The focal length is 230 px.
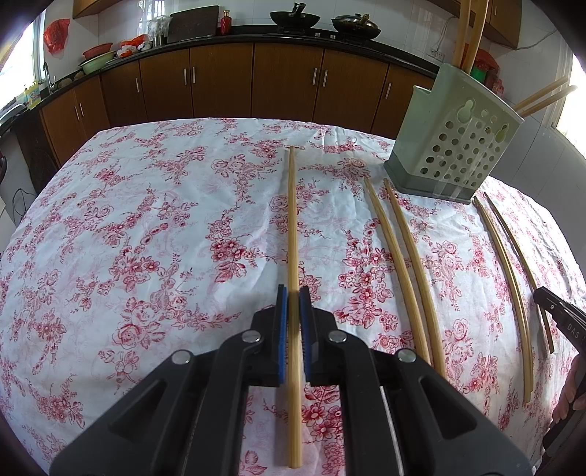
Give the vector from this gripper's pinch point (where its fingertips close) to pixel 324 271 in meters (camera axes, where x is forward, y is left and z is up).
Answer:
(0.011, -0.021, 0.014)

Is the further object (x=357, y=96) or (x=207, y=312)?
(x=357, y=96)

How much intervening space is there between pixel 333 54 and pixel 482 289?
1.258m

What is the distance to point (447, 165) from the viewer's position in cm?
18.1

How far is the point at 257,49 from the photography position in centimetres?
86.5

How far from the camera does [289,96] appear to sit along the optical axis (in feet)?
3.594

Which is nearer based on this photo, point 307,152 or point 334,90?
point 307,152

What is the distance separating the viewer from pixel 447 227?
184 millimetres

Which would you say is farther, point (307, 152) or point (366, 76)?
point (366, 76)

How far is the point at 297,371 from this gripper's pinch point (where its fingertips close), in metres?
0.045

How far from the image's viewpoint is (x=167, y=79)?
3.075 feet

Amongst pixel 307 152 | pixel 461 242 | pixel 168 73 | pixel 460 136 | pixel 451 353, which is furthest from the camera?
pixel 168 73

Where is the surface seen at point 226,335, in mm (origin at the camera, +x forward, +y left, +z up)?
(109, 35, -52)

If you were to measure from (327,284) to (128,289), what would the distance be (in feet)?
0.423

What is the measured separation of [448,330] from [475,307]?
41 mm

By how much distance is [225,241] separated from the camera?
0.148 m

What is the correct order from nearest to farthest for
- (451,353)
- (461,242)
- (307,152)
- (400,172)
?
(451,353) < (461,242) < (400,172) < (307,152)

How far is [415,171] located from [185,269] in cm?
21.5

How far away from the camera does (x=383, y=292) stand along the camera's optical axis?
0.446ft

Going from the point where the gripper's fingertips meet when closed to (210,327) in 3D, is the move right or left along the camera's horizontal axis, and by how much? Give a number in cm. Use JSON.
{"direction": "left", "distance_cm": 4.4}

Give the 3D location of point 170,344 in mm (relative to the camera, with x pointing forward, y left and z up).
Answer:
(100, 66, -57)

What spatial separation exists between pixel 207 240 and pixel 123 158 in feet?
0.610

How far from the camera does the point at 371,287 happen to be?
0.449ft

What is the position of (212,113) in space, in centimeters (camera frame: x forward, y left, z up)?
(116.4, 48.0, 76.6)

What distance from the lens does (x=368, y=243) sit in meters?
0.160

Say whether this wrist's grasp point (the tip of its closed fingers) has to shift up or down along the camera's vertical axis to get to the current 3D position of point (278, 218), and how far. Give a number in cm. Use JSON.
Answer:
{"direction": "up", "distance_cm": 5.0}

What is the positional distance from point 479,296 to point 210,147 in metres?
0.304
